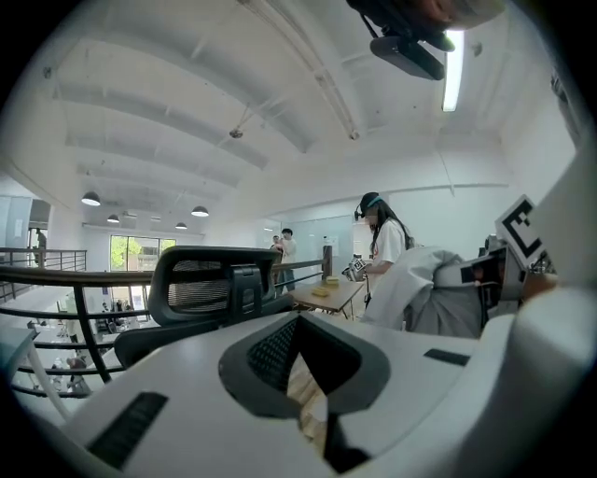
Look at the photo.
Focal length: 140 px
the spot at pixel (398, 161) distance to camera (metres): 1.958
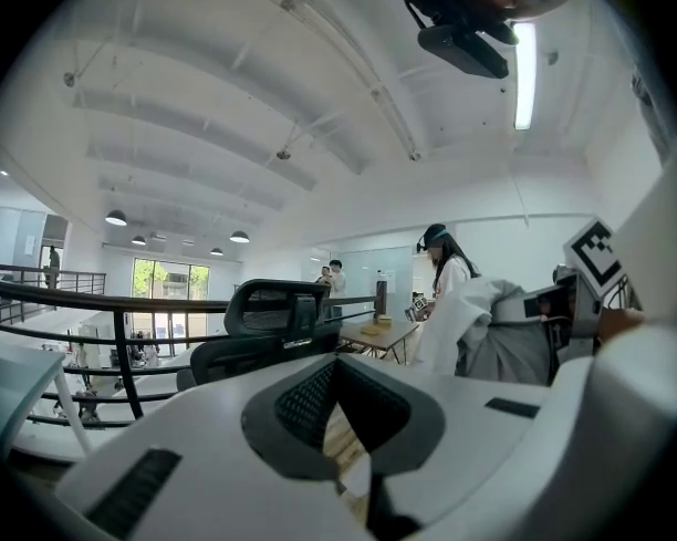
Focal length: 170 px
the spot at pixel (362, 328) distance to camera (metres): 1.711
